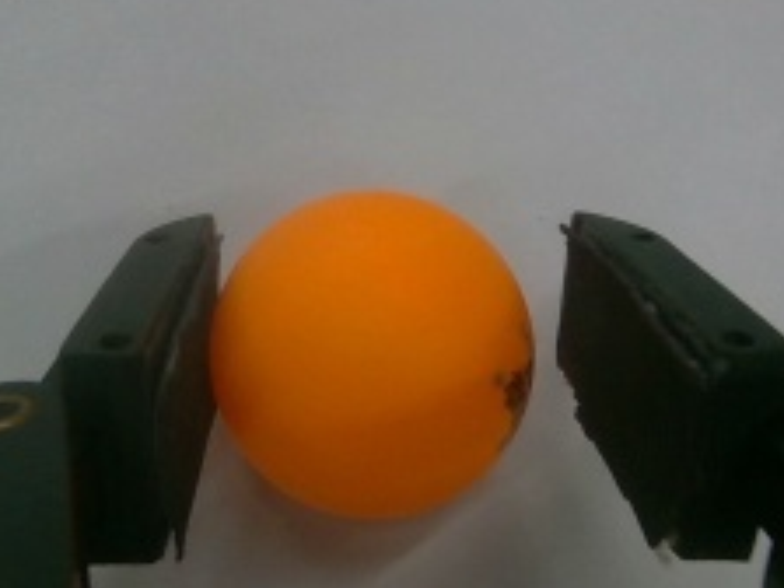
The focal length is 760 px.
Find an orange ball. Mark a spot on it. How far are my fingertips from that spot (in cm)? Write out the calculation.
Where the fingertips would meet: at (383, 278), depth ≈ 11.4 cm
Orange ball: at (372, 351), depth ≈ 7.8 cm
Ahead = object depth − fingertip depth = 7.8 − 11.4 = -3.6 cm
Right of the fingertips ≈ -0.4 cm
Down from the fingertips ≈ 0.5 cm
Straight-line distance = √(ahead² + right² + down²) = √((-3.6)² + (-0.4)² + 0.5²) = 3.7 cm
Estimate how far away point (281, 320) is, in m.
0.074
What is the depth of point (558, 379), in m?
0.120
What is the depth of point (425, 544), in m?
0.108
